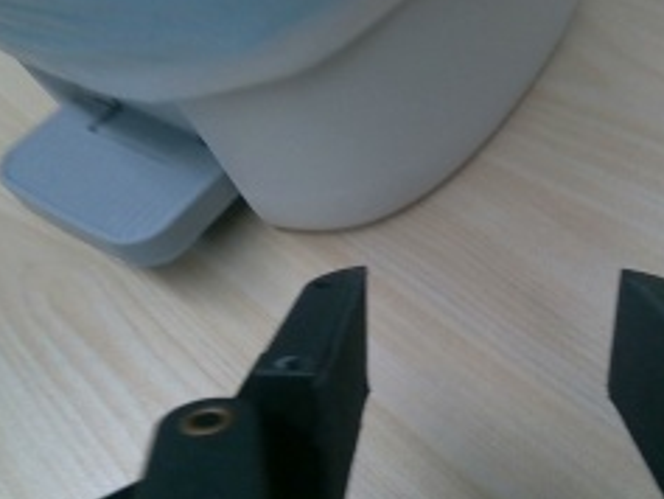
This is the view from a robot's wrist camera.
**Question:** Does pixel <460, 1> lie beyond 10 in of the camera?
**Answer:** No.

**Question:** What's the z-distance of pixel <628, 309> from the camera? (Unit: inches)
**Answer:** The depth is 3.5 in.

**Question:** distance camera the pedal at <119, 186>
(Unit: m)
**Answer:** 0.176 m.

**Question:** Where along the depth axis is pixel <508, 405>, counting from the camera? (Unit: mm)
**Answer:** Pixel <508, 405> sits about 147 mm away.

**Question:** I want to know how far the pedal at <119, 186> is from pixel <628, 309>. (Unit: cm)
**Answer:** It comes to 13.7 cm.

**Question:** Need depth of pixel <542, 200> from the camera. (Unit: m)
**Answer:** It's 0.177 m away.

